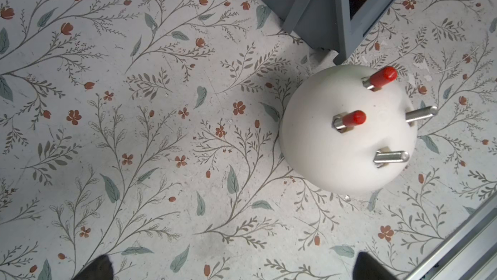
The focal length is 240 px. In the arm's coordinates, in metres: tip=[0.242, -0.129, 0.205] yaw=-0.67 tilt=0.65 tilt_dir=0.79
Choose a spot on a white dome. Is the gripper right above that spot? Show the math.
White dome: pixel (329, 156)
Going straight down, the gripper lands at: (216, 206)
Error right in the image ≈ 0.091 m
Error up in the image ≈ 0.048 m
Image right, in the arm's axes = (cos(yaw), sin(yaw)) = (cos(-0.67), sin(-0.67)) = (0.784, -0.621)
Image up, in the arm's axes = (-sin(yaw), cos(yaw)) = (0.621, 0.784)
Move = error right × image right + error up × image up = 0.091 × (0.784, -0.621) + 0.048 × (0.621, 0.784) = (0.101, -0.019) m
Target = tip + move = (0.242, -0.129) + (0.101, -0.019) = (0.343, -0.148) m
Length of the move = √(0.101² + (-0.019)²) = 0.103 m
Lined up (within 0.02 m)? 0.103 ≥ 0.02, so no
